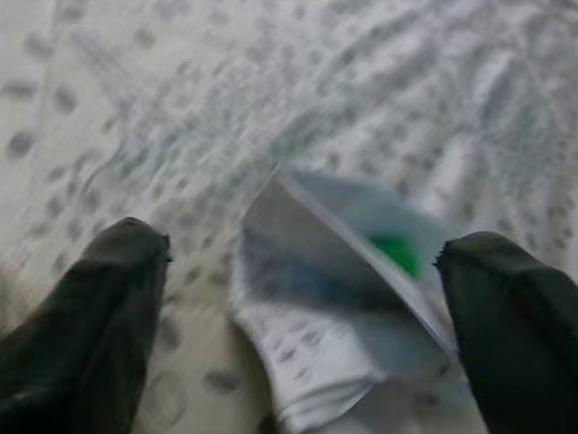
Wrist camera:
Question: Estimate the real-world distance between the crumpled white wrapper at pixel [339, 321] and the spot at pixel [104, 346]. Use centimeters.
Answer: My estimate is 6.2 cm.

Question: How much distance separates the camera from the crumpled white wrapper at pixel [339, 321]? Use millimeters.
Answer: Depth: 112 mm.

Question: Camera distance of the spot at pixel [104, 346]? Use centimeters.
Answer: 6.3 cm.

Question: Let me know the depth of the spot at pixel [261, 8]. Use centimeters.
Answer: It's 18.2 cm away.

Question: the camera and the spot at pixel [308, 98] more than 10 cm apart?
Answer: Yep.

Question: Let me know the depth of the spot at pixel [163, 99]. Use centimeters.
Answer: Close to 13.8 cm.

